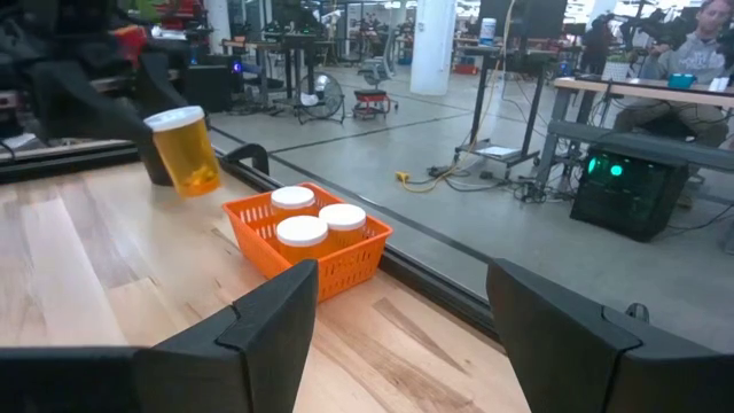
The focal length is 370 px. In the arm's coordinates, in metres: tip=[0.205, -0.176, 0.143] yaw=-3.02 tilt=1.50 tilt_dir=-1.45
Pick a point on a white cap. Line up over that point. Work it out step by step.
White cap: pixel (302, 231)
Where the gripper would land: below the image
Gap right in the image ≈ -0.062 m
Gap up in the image ≈ 0.198 m
Image right, in the arm's axes = (cos(yaw), sin(yaw)) = (cos(-3.02), sin(-3.02)) = (-0.993, -0.121)
Image up, in the arm's axes = (-sin(yaw), cos(yaw)) = (0.121, -0.993)
Move = gap right * image right + gap up * image up = -0.062 * (-0.993, -0.121) + 0.198 * (0.121, -0.993) = (0.086, -0.189) m
New position = tip + move = (0.205, -0.176) + (0.086, -0.189) = (0.291, -0.365) m
Length of the move = sqrt(0.086^2 + (-0.189)^2) = 0.208 m
Lined up to begin with (within 0.02 m)? 0.208 >= 0.02, so no
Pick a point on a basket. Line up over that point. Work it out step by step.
Basket: pixel (348, 267)
Where the gripper would land: below the image
Gap right in the image ≈ -0.019 m
Gap up in the image ≈ 0.196 m
Image right, in the arm's axes = (cos(yaw), sin(yaw)) = (cos(-3.02), sin(-3.02)) = (-0.993, -0.121)
Image up, in the arm's axes = (-sin(yaw), cos(yaw)) = (0.121, -0.993)
Move = gap right * image right + gap up * image up = -0.019 * (-0.993, -0.121) + 0.196 * (0.121, -0.993) = (0.043, -0.192) m
New position = tip + move = (0.205, -0.176) + (0.043, -0.192) = (0.248, -0.368) m
Length of the move = sqrt(0.043^2 + (-0.192)^2) = 0.197 m
Lined up to begin with (within 0.02 m)? 0.197 >= 0.02, so no
